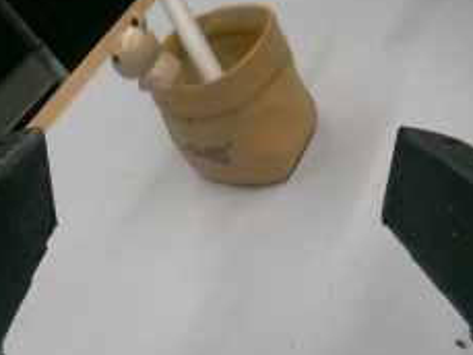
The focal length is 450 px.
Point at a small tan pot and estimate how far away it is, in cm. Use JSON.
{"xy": [240, 118], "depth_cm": 22.0}
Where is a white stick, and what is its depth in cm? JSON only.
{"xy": [184, 21], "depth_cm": 24.7}
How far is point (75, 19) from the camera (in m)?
2.07
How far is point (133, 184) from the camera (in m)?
0.32
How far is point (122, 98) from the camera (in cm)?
41.6
